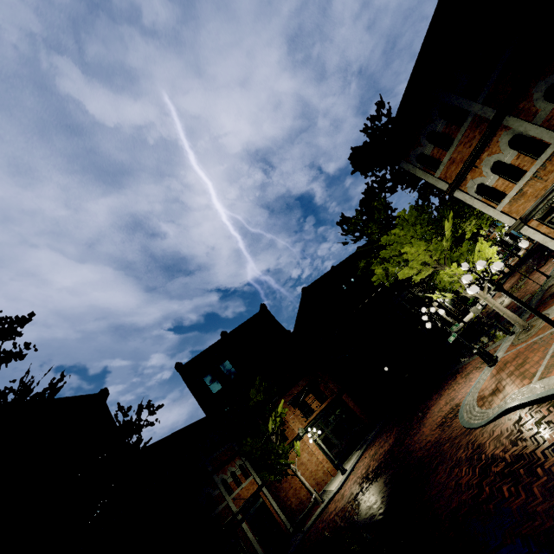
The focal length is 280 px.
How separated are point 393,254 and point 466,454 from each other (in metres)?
8.85

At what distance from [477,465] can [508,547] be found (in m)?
3.11

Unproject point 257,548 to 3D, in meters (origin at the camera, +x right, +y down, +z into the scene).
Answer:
(-1.19, 16.61, 16.95)

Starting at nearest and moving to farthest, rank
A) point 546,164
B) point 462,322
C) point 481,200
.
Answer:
point 546,164 < point 481,200 < point 462,322

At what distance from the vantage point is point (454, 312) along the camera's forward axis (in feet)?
105

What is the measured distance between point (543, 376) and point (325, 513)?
47.6ft

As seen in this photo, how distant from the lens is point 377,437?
20.7 m

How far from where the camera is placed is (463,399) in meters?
12.6

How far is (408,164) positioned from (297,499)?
77.7 feet

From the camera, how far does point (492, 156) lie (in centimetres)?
1051

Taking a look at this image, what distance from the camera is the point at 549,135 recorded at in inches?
353

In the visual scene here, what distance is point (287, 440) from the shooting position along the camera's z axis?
2316cm

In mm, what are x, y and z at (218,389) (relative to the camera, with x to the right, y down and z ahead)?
(-5323, 10291, 25234)

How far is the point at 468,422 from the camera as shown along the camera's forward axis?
10.1 m

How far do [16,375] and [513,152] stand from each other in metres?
108

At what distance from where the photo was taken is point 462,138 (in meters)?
11.0

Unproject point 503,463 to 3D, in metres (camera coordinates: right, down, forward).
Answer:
(5.66, 4.67, 6.93)

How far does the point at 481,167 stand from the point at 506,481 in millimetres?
10516

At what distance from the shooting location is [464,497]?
714 cm

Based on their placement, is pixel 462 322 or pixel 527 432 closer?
pixel 527 432

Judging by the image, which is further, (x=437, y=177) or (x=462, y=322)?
(x=462, y=322)

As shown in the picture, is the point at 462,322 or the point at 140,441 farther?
the point at 462,322

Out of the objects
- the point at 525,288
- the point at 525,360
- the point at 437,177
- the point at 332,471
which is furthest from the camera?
the point at 332,471
